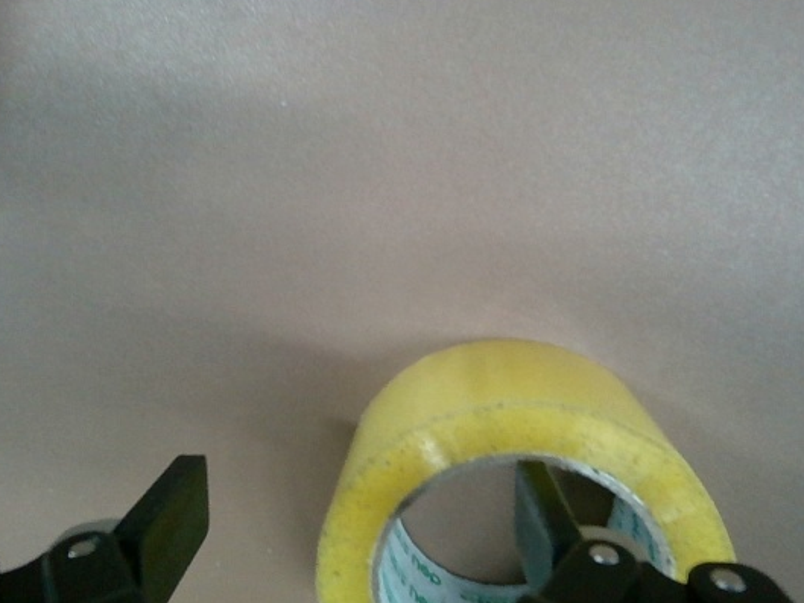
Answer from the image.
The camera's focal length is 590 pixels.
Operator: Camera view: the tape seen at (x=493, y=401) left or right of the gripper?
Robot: right
